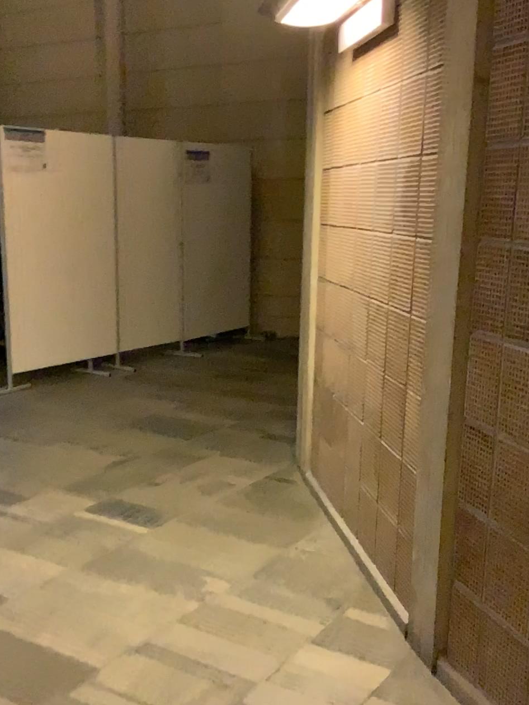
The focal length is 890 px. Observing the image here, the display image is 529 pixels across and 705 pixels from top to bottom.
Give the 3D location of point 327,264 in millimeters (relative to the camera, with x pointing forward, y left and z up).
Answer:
(4002, -276, 388)

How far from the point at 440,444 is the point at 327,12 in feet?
5.35

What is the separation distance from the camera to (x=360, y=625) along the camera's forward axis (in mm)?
3072

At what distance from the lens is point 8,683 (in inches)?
103

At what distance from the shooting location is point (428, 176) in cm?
274

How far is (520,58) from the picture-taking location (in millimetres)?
2269

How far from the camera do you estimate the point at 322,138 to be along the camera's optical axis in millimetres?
4104

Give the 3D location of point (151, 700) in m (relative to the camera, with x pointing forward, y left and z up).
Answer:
(2.56, 0.33, -1.03)

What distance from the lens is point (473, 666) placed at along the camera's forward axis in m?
2.55

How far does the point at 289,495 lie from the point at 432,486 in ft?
5.70

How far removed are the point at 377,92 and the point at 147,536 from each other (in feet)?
6.67

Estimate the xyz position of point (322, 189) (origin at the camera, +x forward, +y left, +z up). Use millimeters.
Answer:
(4046, -259, 726)

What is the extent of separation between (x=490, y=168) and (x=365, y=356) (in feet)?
3.86

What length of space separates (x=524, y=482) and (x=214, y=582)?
1.49m

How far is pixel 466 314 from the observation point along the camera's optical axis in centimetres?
257

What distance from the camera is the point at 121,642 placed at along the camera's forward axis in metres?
2.90

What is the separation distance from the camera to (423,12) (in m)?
2.80
